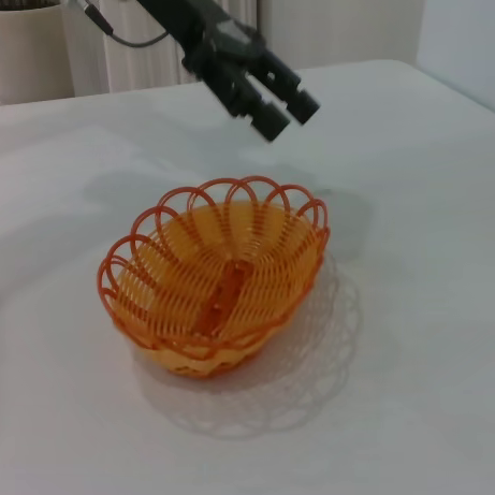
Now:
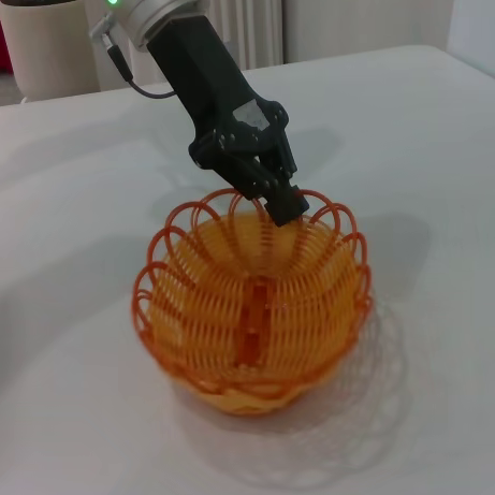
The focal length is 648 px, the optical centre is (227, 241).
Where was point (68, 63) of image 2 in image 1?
[43, 69]
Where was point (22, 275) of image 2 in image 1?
[0, 271]
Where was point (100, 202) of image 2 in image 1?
[78, 202]
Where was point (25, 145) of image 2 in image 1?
[3, 146]
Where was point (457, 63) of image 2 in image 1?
[425, 77]
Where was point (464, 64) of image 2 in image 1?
[431, 78]
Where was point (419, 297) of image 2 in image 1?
[384, 296]
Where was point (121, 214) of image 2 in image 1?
[99, 214]
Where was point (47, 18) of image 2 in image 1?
[23, 23]
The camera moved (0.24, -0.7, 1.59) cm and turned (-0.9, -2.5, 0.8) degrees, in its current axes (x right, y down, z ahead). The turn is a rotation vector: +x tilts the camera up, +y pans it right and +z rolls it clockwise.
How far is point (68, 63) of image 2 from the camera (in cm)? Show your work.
In image 1: (43, 69)
Lens distortion: small
Without the rotation = (43, 69) rotated by (0.9, 2.5, -0.8) degrees = (70, 62)
Parallax in x = 70 - 68 = 2 px, too small to triangulate
Depth by eye: about 213.5 cm
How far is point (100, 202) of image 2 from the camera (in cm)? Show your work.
In image 1: (78, 202)
Lens distortion: small
Without the rotation = (78, 202) rotated by (0.9, 2.5, -0.8) degrees = (107, 194)
Parallax in y = 194 - 202 = -8 px, too small to triangulate
Depth by eye: about 52.2 cm
